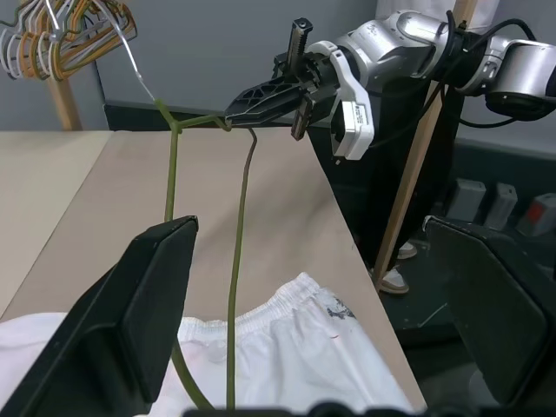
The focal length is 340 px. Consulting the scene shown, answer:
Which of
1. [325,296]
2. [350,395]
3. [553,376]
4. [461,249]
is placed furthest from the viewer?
[325,296]

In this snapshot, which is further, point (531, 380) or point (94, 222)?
point (94, 222)

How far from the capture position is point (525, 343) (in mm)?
65

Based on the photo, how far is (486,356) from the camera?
0.254ft

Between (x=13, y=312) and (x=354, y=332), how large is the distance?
32.2 centimetres

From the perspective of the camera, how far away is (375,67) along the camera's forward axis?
0.320 meters

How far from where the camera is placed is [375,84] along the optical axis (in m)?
0.338

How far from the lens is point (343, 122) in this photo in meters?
0.277

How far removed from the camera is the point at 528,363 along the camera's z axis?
6.4 cm

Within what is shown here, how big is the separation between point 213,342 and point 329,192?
0.308m

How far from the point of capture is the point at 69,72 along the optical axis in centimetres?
53.9

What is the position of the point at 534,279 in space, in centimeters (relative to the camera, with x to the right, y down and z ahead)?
(5.0, 1.4, 6.6)

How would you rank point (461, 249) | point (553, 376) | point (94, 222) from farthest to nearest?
point (94, 222) → point (461, 249) → point (553, 376)

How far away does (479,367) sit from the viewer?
0.080 m

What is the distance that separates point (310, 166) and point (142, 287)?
535 mm

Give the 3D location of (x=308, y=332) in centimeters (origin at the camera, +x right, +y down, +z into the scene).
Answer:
(2.8, 10.8, 29.7)

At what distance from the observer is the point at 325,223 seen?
0.468 meters

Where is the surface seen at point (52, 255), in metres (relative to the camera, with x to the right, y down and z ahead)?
(-0.257, 0.054, 0.388)

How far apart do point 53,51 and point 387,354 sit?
594 mm

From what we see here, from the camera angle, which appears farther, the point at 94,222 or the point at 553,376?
the point at 94,222

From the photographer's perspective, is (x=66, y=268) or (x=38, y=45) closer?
(x=66, y=268)

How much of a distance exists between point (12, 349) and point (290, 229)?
11.97 inches

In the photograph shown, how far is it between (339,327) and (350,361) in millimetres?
30
